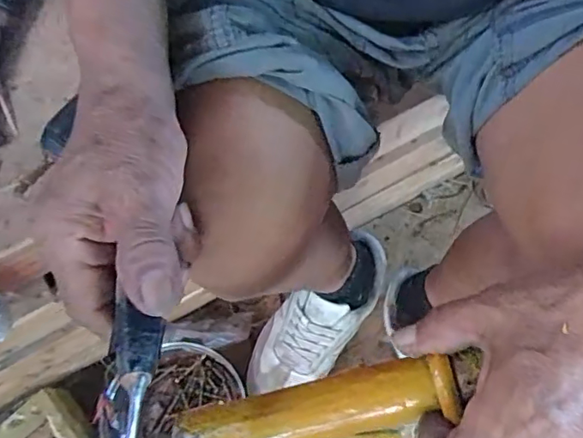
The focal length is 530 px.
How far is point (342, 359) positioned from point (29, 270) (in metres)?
0.377

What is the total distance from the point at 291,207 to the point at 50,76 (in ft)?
1.187

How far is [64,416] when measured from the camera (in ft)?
2.079

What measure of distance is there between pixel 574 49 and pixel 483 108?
66 millimetres

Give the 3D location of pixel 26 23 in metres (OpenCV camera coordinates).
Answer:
(-0.256, -0.189, 0.567)

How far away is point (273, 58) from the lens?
0.308 m

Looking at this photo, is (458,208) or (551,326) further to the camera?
(458,208)

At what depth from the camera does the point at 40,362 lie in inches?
23.44

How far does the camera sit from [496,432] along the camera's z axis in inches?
7.60

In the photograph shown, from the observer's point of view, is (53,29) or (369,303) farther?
(369,303)

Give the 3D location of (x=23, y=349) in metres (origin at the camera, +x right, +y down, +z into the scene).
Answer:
(-0.275, 0.138, 0.573)

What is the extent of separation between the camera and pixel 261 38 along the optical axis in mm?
309

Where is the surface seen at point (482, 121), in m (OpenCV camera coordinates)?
(0.133, -0.066, 0.360)

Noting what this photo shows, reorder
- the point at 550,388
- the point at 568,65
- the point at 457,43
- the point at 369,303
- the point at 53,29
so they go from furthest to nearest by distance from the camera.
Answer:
the point at 369,303, the point at 53,29, the point at 457,43, the point at 568,65, the point at 550,388

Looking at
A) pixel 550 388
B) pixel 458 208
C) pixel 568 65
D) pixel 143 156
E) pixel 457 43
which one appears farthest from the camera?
pixel 458 208

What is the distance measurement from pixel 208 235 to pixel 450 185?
56.0 cm

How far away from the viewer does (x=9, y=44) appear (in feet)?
1.822

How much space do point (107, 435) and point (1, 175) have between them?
1.052 feet

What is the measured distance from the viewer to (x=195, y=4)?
354mm

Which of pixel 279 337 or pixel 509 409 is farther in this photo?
pixel 279 337

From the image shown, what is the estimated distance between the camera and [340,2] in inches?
13.91

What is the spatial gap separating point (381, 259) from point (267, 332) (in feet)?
0.576

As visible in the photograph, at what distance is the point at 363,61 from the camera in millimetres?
372
